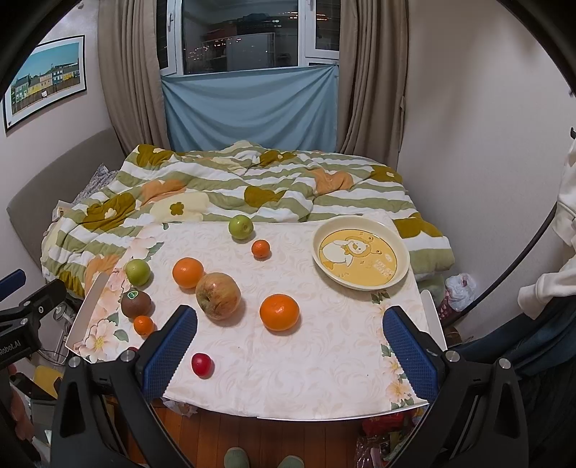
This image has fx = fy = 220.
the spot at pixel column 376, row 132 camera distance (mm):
1317
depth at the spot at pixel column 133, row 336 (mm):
296
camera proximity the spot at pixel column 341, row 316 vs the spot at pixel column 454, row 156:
spot at pixel column 341, row 316
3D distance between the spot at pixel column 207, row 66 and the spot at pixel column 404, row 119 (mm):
1422
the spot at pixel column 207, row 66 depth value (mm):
1124
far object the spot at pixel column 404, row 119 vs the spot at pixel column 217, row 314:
spot at pixel column 404, row 119
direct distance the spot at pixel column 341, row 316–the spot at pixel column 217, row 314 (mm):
193
